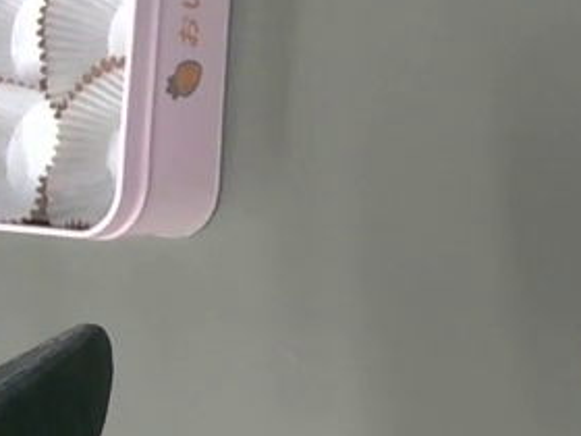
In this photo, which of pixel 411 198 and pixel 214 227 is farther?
pixel 214 227

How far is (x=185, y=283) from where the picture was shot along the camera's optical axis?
342mm

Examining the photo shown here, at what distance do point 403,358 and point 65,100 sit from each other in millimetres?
166

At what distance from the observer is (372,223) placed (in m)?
0.298

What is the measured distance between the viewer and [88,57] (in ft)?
1.115

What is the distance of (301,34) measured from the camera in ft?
1.030

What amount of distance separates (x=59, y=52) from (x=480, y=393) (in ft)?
0.695

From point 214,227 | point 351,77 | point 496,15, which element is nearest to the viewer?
point 496,15

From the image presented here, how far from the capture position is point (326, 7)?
0.309m

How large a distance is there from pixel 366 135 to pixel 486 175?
0.049 metres

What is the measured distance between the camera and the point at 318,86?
1.017 ft

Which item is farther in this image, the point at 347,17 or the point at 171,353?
the point at 171,353

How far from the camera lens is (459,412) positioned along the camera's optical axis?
28.0 centimetres

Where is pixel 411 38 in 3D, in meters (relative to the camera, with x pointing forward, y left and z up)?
(0.291, -0.044, 0.065)

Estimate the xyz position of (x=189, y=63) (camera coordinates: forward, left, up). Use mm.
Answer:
(313, 37, 58)

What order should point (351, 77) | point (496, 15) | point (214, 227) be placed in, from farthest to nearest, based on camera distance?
point (214, 227)
point (351, 77)
point (496, 15)

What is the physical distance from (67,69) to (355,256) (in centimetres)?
14.1

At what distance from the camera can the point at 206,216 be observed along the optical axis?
0.333 m

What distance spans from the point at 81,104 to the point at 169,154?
0.049 m

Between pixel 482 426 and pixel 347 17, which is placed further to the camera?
pixel 347 17

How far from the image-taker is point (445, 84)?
28.4 centimetres

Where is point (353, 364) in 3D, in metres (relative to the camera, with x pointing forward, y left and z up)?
(0.301, -0.024, -0.054)

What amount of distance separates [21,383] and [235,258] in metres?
0.215
